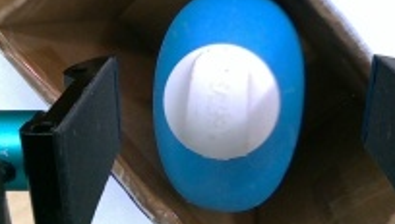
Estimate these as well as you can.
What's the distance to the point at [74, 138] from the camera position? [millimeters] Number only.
81
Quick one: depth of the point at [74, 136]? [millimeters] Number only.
81
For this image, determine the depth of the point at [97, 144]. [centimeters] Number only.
9.6
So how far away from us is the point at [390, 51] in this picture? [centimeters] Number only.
28.6
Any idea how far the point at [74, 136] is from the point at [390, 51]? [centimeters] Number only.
26.3
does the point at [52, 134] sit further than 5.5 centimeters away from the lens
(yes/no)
yes
